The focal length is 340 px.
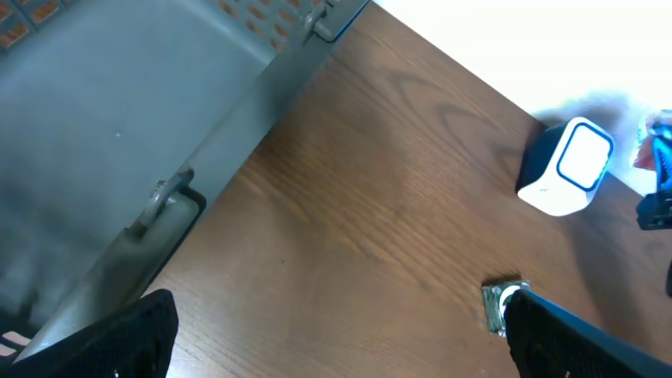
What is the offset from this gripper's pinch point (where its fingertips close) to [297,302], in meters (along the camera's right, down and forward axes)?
(-0.045, 0.094, 0.288)

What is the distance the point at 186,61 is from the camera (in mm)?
408

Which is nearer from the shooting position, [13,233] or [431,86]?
[13,233]

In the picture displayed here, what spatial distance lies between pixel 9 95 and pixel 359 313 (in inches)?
17.21

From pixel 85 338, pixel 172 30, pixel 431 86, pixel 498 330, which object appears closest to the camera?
pixel 85 338

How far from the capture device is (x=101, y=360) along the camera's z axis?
66mm

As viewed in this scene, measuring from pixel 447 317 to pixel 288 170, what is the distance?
277mm

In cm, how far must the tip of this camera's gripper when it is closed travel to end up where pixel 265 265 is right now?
30.1

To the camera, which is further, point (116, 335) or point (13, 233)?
point (13, 233)

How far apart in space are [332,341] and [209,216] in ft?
0.646

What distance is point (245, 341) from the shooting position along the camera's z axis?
1.175ft

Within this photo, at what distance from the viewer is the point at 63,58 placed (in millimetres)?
366

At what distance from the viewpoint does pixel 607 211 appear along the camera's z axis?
574 mm

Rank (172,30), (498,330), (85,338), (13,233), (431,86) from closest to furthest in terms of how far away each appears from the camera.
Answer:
(85,338) → (13,233) → (172,30) → (498,330) → (431,86)

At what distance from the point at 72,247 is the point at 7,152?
11.3 centimetres

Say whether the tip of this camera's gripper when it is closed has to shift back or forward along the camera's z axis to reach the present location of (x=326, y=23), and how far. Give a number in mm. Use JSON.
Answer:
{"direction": "forward", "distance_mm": 108}

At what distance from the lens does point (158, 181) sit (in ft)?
1.208

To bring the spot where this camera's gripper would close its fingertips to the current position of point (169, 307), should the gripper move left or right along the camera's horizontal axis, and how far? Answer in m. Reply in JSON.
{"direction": "left", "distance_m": 0.045}

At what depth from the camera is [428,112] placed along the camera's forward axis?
50.2 centimetres

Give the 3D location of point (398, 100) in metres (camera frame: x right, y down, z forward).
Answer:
(0.086, -0.129, 0.490)

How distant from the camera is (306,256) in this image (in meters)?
0.397

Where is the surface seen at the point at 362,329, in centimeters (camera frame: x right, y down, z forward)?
(2.9, 16.4, 40.0)

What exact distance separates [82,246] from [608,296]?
0.717 metres

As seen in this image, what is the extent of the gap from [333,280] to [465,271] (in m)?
0.188

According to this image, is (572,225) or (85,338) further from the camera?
(572,225)

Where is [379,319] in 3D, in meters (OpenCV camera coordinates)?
(0.049, 0.156, 0.409)

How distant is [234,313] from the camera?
0.361 meters
